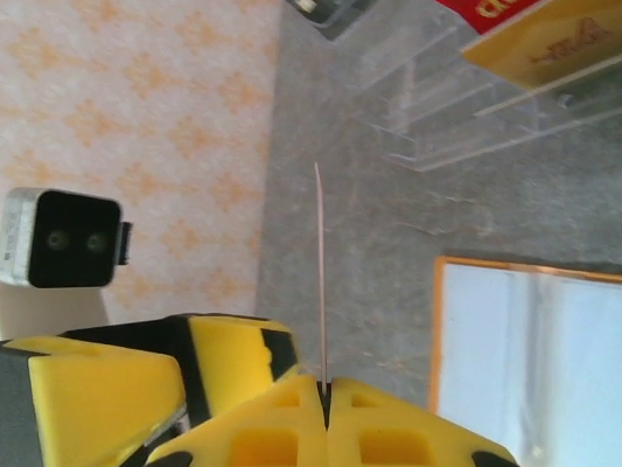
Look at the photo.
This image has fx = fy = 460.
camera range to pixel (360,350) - 37 cm
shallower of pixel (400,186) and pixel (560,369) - pixel (560,369)
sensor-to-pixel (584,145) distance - 20 cm
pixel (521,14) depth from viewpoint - 17 cm
